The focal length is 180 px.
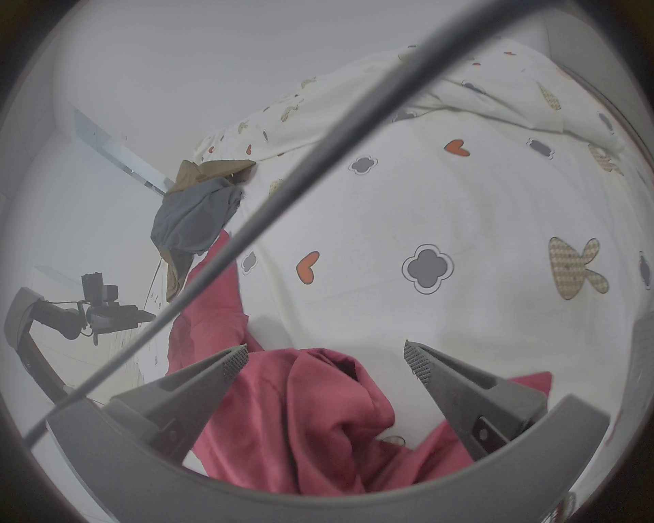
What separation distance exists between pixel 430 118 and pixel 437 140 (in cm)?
7.7

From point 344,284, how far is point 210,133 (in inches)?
53.68

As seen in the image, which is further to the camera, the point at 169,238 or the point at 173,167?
the point at 173,167

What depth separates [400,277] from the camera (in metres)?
0.165

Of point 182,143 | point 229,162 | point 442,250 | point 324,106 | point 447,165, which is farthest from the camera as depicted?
point 182,143

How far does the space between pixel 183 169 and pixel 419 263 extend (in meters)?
0.652

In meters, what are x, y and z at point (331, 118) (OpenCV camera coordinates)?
(0.012, -0.322, 0.331)

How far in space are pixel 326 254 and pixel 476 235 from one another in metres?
0.170

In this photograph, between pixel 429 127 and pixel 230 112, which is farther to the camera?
pixel 230 112

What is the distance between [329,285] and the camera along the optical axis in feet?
0.658

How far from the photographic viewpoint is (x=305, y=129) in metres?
0.378

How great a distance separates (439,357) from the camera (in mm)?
67

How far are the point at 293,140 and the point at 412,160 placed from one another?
34.6cm

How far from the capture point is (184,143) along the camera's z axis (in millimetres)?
949

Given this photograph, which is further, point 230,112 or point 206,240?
point 230,112

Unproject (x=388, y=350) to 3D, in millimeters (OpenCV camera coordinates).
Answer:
(56, 79, 142)

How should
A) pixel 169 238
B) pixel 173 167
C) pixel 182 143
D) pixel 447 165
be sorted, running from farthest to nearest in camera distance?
pixel 173 167 → pixel 182 143 → pixel 169 238 → pixel 447 165

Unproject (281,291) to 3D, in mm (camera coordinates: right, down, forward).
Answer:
(-61, 41, 232)

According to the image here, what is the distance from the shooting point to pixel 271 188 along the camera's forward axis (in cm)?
37.0

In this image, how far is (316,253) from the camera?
0.230 m

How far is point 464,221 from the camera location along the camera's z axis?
5.93 inches

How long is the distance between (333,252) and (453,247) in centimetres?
13.3

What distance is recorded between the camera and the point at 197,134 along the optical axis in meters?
0.882
